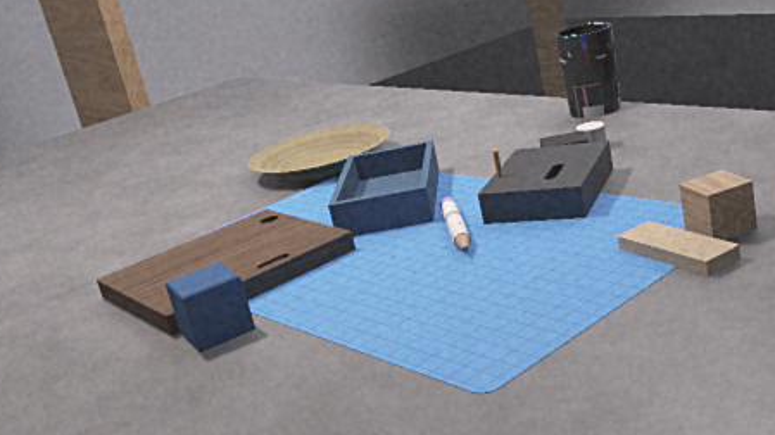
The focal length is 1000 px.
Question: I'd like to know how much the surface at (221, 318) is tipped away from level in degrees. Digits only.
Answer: 90

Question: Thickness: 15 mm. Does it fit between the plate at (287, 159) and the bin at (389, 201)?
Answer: Yes

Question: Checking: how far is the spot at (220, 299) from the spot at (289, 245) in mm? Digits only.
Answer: 125

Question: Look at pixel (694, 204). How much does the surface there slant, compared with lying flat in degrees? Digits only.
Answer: 90

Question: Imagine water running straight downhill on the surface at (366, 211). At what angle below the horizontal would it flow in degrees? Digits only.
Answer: 90

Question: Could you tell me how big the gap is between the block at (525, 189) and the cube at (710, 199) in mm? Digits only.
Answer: 87

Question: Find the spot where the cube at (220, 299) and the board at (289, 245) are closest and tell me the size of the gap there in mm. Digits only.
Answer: 4

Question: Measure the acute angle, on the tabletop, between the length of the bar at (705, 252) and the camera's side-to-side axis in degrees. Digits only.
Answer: 60

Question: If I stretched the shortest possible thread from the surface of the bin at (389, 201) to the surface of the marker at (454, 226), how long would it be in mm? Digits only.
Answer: 6

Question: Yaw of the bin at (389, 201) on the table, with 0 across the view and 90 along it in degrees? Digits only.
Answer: 85

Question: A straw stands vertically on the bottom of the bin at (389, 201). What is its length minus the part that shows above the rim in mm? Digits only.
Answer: 25

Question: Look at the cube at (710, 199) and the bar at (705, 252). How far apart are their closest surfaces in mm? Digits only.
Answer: 9

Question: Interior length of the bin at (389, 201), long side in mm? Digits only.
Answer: 133

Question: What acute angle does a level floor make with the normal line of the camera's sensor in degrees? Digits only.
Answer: 18

